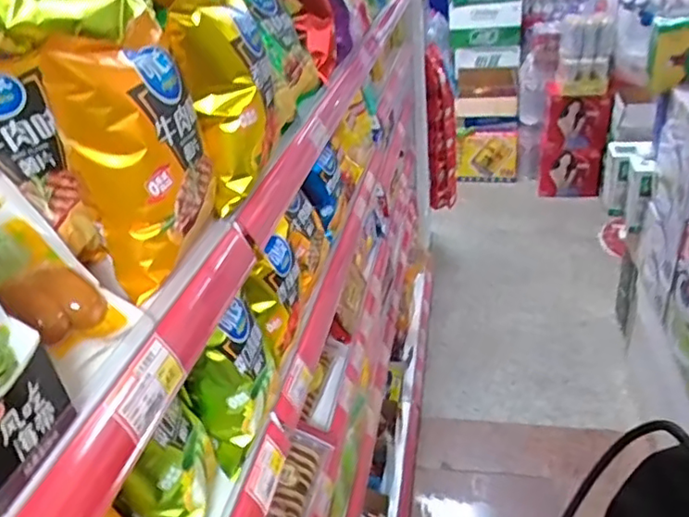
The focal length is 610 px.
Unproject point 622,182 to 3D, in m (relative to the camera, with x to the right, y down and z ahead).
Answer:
(0.801, -0.217, 1.763)

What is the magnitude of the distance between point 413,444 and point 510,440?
0.881 ft

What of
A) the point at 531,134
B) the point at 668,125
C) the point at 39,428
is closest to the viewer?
the point at 39,428

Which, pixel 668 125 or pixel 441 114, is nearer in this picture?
pixel 668 125

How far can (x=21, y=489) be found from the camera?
1.052 ft

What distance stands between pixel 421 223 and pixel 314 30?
1.446m

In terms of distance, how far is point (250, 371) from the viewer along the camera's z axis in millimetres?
614

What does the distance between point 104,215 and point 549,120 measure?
2473 millimetres

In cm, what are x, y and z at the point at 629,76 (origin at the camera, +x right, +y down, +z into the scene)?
(107.4, -68.6, 231.1)

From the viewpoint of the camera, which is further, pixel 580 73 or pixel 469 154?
pixel 469 154

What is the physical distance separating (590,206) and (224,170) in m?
2.358

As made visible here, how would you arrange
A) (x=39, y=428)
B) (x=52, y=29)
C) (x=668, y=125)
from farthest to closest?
(x=668, y=125), (x=52, y=29), (x=39, y=428)

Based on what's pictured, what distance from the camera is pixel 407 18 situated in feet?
6.323

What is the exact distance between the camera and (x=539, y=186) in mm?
2723

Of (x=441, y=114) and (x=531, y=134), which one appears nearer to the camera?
(x=441, y=114)

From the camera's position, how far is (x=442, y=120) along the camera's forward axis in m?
2.115

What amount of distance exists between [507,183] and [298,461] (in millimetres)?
2101

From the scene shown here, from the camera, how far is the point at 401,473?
5.139 ft

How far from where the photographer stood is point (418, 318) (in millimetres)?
2002

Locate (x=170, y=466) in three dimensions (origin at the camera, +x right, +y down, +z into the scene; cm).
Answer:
(-15.0, 18.0, 53.1)

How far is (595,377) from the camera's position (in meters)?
1.876

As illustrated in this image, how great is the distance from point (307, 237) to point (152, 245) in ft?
1.399

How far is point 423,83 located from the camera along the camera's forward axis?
79.52 inches
